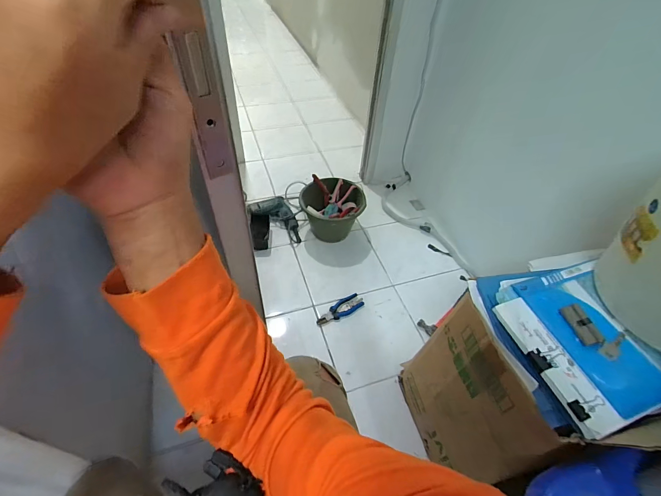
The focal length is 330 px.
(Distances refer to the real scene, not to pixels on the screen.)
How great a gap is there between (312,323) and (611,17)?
106.4cm

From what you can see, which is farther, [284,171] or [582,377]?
[284,171]

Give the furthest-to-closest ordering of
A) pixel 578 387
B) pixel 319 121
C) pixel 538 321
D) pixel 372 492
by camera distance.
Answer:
pixel 319 121
pixel 538 321
pixel 578 387
pixel 372 492

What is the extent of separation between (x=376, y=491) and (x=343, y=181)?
3.763 ft

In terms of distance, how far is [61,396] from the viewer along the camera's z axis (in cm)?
59.2

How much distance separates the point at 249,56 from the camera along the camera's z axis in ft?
8.032

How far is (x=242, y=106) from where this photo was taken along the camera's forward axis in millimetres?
1969

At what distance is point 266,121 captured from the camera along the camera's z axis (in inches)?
73.27

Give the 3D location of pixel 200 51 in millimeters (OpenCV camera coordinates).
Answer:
(-89, -134, 226)

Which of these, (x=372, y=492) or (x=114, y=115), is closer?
(x=114, y=115)

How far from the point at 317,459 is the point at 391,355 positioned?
814mm

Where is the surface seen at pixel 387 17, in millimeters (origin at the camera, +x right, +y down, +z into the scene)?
(190, -761, 1094)

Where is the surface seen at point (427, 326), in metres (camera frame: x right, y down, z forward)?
(0.306, 0.250, 1.050)

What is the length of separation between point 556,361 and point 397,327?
23.92 inches

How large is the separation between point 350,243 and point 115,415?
0.871 meters

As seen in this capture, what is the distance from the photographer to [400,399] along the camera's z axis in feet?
2.995

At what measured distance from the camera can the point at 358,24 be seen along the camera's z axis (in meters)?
1.893

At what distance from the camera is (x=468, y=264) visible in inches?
47.82

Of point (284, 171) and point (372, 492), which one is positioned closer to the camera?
point (372, 492)

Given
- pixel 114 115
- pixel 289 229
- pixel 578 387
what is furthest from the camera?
pixel 289 229

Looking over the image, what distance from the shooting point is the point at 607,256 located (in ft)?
1.903

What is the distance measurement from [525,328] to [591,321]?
0.326 feet

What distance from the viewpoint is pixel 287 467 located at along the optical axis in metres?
0.257
